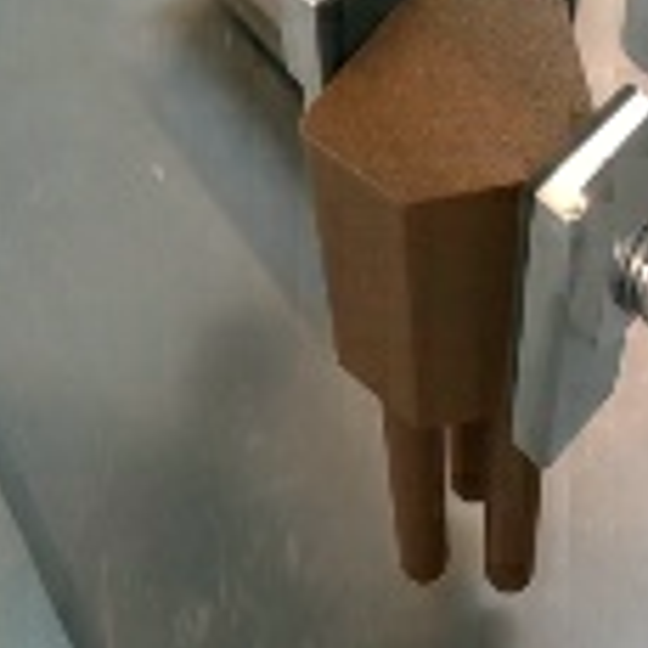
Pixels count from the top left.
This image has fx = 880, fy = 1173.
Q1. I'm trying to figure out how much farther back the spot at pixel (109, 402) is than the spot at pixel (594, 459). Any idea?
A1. Roughly 1.4 inches.

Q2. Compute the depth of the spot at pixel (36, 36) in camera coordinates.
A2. Roughly 14.5 inches.

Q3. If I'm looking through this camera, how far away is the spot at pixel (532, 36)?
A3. Roughly 5.1 inches.

